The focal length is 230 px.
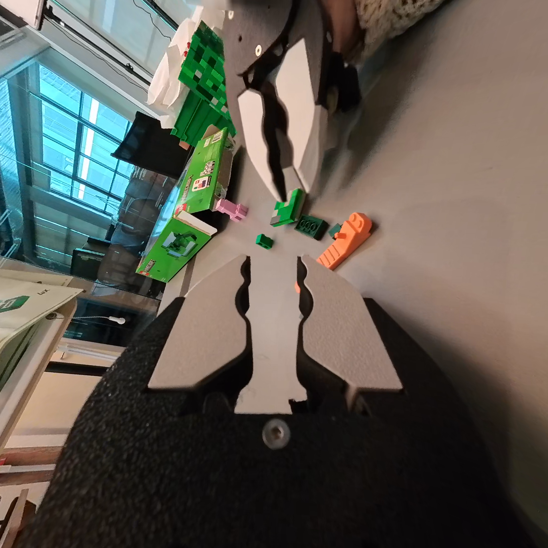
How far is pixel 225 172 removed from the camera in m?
0.417

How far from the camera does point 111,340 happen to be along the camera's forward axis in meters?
3.320

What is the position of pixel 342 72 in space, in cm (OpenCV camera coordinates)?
(5.2, -15.5, 17.7)

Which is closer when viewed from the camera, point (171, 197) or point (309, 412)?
point (309, 412)

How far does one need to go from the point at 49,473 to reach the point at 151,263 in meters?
2.144

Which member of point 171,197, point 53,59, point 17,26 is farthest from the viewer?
point 53,59

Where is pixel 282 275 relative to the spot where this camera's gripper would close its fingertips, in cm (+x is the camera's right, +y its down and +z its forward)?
(0.8, 1.1, 7.0)

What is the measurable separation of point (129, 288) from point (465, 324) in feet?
11.138

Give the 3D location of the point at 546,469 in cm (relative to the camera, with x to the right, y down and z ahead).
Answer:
(8.3, 5.9, 7.0)

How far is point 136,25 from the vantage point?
3.001 meters

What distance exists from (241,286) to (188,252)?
404 millimetres

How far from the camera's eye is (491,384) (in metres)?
0.085

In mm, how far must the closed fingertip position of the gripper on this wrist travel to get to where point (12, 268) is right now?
3507

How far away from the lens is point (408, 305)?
11.8 centimetres

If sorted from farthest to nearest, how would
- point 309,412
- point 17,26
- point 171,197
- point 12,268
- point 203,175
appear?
point 17,26 → point 12,268 → point 171,197 → point 203,175 → point 309,412

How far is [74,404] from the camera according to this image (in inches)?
108.61

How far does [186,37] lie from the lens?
42.4 centimetres

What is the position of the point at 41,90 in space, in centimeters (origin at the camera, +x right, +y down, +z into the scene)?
(-357.6, -282.5, 353.7)

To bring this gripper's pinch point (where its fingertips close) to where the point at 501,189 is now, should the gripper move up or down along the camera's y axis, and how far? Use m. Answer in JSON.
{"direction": "up", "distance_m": 0.029}

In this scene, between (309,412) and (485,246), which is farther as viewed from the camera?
(309,412)

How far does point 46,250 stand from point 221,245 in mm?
6680

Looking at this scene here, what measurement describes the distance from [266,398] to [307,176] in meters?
0.170

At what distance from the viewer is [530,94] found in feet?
0.357

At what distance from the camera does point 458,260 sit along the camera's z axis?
0.354 ft

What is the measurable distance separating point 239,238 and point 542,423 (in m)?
0.304

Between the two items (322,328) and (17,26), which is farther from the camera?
(17,26)

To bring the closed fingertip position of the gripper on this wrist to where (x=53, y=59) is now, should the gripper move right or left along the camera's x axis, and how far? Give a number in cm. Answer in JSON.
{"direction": "left", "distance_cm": 289.2}
